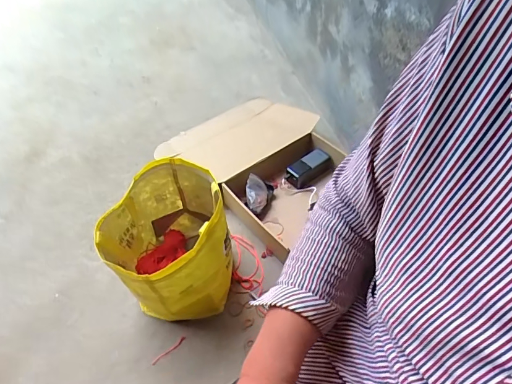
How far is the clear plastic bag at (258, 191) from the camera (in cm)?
96.5
